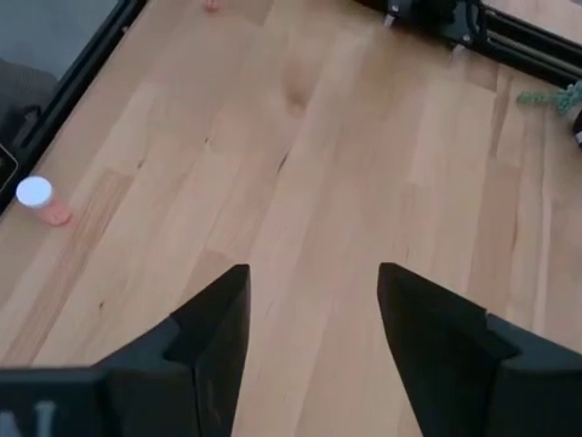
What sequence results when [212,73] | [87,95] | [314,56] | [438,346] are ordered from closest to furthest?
[438,346] < [87,95] < [212,73] < [314,56]

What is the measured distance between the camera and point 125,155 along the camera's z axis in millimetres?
414

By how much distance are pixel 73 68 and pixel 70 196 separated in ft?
0.507

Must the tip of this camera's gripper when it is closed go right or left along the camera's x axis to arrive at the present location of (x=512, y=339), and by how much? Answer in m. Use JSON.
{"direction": "right", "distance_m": 0.028}

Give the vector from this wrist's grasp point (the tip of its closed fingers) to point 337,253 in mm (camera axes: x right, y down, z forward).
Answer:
(41, 19, 310)

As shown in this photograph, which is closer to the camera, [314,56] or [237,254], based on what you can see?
[237,254]

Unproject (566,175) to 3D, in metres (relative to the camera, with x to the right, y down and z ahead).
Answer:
(0.364, -0.057, 0.517)

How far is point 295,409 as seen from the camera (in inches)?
14.08

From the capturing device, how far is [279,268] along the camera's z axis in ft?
1.317

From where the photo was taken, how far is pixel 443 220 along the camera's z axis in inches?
18.04

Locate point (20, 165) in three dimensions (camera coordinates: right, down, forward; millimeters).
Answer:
(-266, -51, 375)

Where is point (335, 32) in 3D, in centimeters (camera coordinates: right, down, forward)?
(6.0, -25.4, 53.2)

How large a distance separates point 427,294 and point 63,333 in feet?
1.179

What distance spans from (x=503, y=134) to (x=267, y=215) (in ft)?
1.128

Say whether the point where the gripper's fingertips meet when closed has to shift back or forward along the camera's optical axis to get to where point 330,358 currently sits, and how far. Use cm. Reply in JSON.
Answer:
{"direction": "forward", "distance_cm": 27.0}

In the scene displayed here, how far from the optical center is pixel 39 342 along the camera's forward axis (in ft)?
1.111

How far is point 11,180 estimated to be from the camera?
37.0 cm

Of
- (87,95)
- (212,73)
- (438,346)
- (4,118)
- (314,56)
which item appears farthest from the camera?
(314,56)

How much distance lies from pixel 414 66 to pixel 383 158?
6.33 inches

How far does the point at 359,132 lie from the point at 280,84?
0.114m

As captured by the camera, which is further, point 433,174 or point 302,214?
point 433,174

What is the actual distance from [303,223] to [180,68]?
0.240 m

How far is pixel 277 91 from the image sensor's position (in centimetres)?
47.9

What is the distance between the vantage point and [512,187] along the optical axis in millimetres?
494

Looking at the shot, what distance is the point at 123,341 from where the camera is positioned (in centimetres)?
35.1

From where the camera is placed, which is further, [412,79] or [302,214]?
[412,79]

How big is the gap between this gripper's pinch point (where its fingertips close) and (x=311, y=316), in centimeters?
29.2
